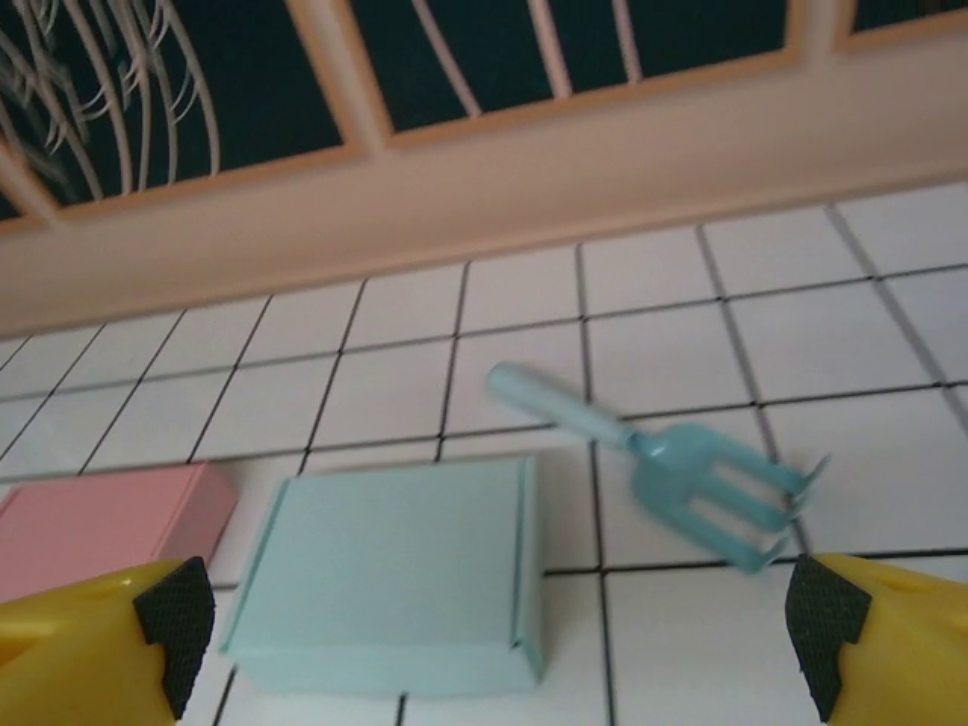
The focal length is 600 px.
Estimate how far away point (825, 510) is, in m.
0.303
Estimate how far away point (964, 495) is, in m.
0.291
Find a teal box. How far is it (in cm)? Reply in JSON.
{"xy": [390, 583], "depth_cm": 28.7}
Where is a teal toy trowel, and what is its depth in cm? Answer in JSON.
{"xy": [684, 462], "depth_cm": 33.4}
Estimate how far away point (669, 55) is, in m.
0.443
